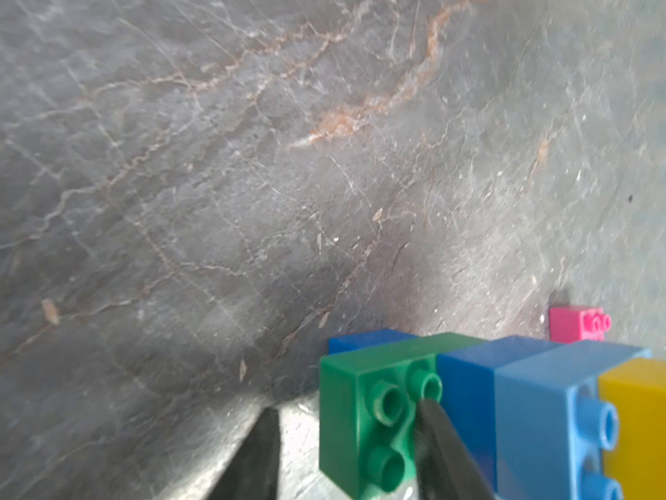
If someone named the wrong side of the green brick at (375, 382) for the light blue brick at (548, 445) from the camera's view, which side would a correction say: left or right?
Right
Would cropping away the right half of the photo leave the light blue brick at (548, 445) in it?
No
